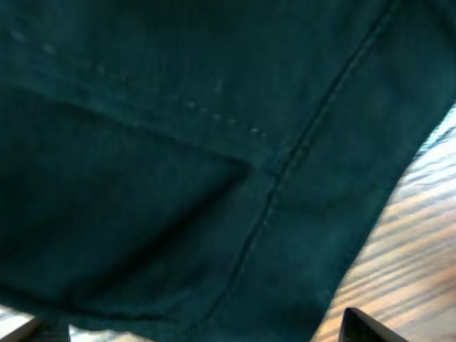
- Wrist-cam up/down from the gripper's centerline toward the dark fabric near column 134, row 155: up
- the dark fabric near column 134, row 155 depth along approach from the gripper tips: 1cm
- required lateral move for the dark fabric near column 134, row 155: left
